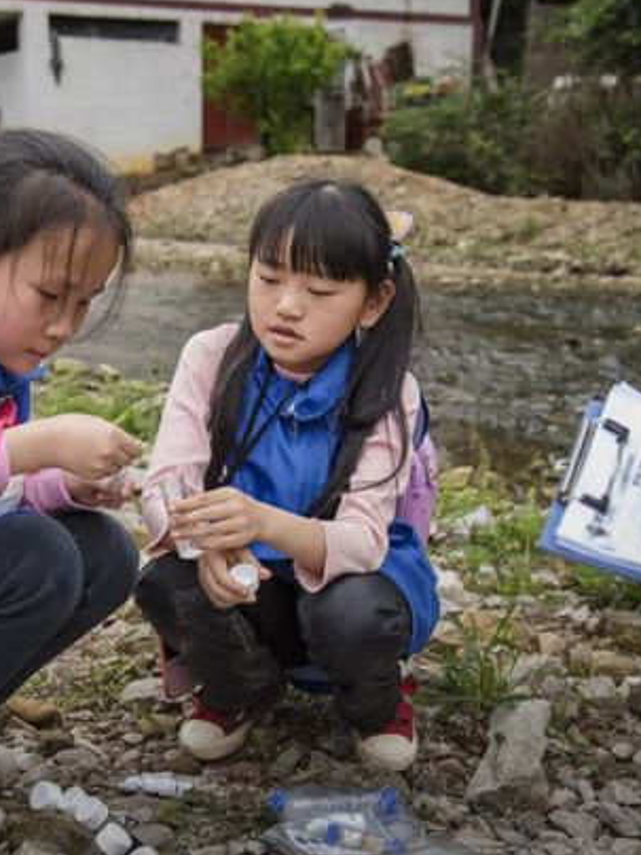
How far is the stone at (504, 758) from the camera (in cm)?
206.8
